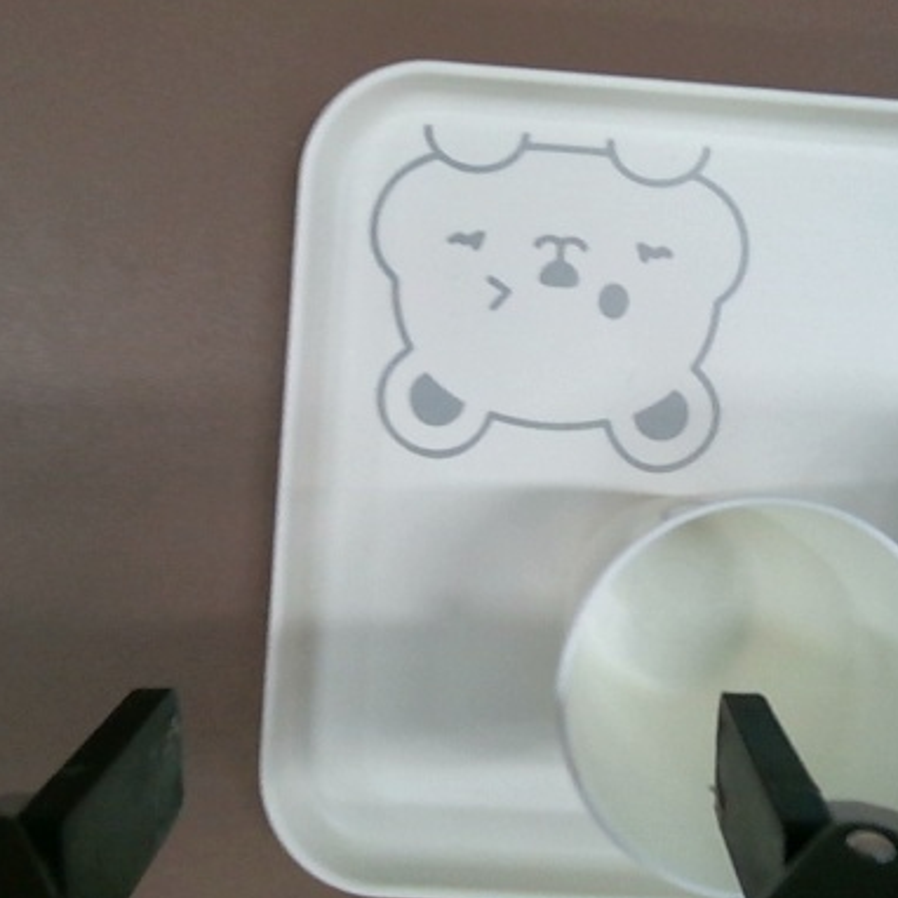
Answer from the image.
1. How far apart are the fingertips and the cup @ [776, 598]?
The cup @ [776, 598] is located 122 mm from the end effector's fingertips.
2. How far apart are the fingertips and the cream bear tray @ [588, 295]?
The cream bear tray is located 129 mm from the end effector's fingertips.
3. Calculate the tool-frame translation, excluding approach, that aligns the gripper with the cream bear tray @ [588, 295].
The alignment correction needed for the cream bear tray @ [588, 295] in the gripper frame is 33 mm right and 83 mm up.
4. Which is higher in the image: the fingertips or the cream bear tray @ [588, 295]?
The cream bear tray @ [588, 295] is higher in the image.
